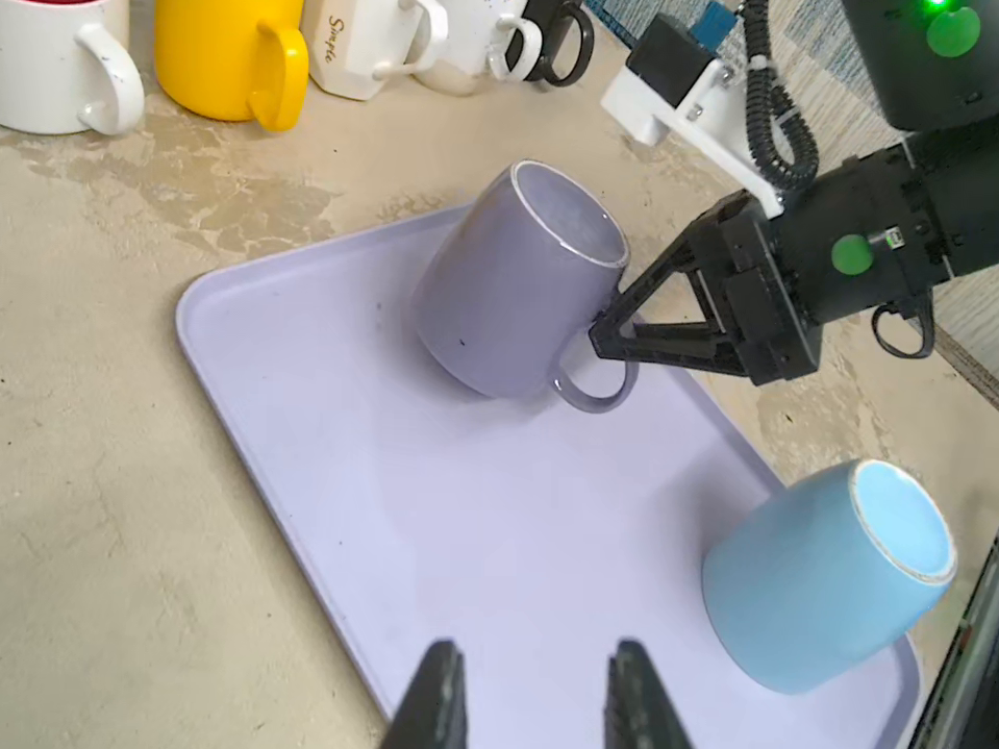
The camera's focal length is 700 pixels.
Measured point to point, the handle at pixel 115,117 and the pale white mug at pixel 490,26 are 0.27 m apart.
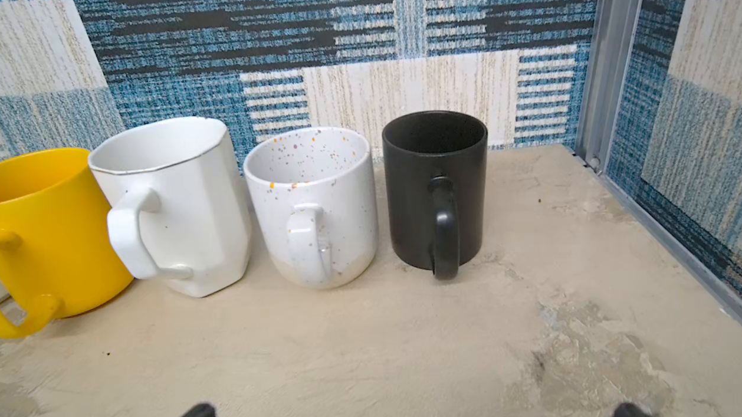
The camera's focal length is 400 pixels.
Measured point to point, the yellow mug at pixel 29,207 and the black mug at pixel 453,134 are 0.29 m apart.
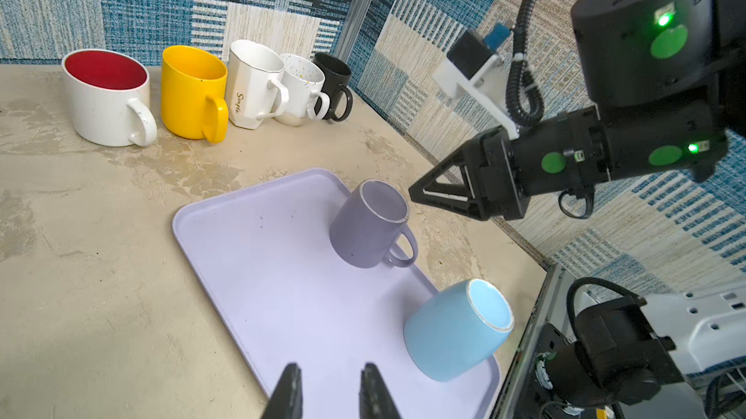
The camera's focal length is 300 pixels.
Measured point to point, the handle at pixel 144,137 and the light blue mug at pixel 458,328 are 0.42 m apart.
